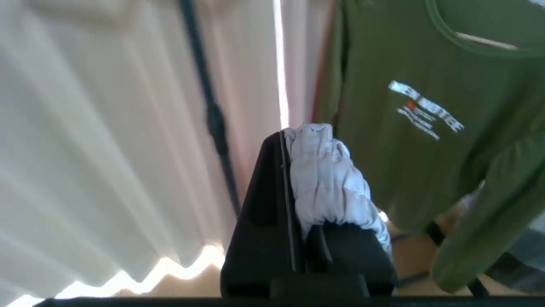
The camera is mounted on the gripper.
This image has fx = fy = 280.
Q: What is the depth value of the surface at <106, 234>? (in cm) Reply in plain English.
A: Roughly 90.1 cm.
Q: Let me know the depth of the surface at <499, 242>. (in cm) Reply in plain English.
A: 54.5 cm.
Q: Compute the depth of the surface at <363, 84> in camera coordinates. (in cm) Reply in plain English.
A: The depth is 57.5 cm.
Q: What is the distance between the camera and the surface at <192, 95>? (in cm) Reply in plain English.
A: 61.7 cm.
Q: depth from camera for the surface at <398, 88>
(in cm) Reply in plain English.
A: I'd estimate 52.9 cm.
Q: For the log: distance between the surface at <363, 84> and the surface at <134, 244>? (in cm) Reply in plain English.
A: They're about 94.1 cm apart.
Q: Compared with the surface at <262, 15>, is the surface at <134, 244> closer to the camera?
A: no
